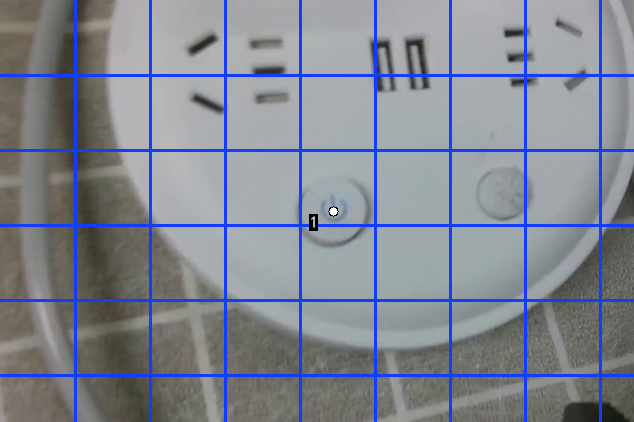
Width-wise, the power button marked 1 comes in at 17 mm.
